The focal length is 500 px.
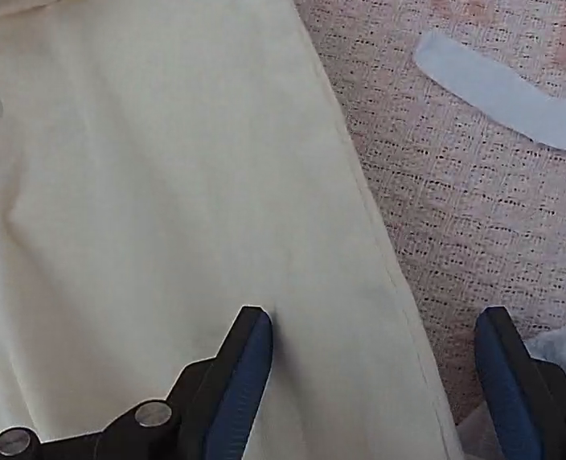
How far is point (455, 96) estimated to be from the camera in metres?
0.128

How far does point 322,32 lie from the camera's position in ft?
0.463

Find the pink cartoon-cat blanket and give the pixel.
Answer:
(543, 73)

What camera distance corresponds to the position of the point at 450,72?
0.129 m

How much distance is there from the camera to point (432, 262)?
0.128 meters

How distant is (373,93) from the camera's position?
0.448 feet
